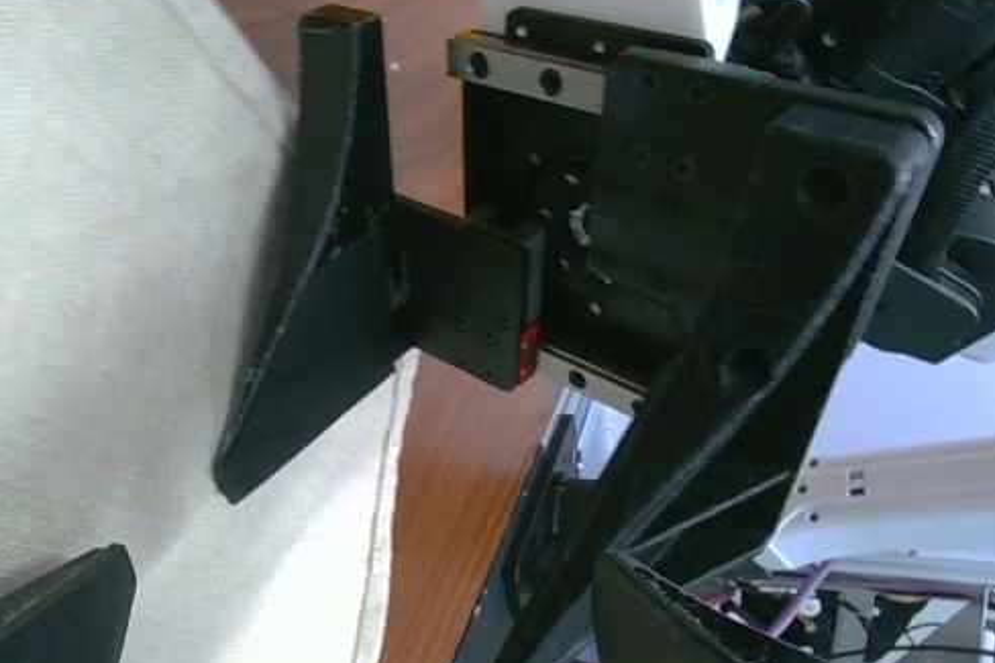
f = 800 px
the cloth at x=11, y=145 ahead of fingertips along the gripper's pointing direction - 64 mm.
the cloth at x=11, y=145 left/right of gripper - Left.
